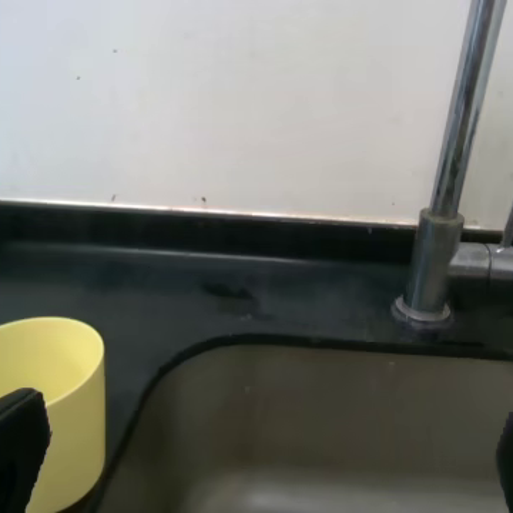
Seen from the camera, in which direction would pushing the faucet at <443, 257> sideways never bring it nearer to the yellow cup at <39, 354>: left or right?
right

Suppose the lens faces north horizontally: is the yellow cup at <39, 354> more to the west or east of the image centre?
west

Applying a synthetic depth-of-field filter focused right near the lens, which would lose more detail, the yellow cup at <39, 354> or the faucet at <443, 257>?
the faucet

